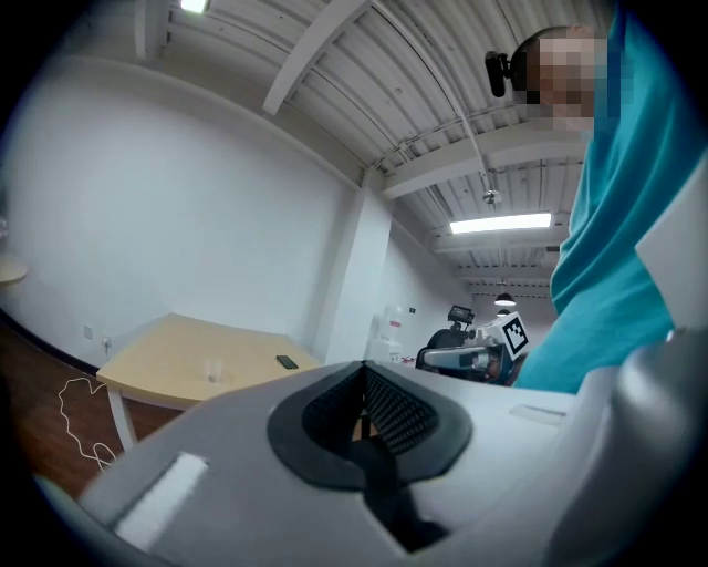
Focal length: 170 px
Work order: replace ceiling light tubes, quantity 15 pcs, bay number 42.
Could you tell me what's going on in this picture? A wide-angle view from a gripper shows a person in a teal top standing in a white-walled room with a pale wooden table and another marked device nearby.
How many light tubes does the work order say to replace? 15 pcs
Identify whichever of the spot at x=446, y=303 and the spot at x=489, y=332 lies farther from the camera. spot at x=446, y=303
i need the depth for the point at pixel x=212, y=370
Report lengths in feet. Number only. 1.6
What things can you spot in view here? There's a light wooden table with a dark phone-like object on it, a white cable on the floor, ceiling lights, a person in a teal top, and a device with a black-and-white square marker.
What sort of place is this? A white-walled indoor workspace
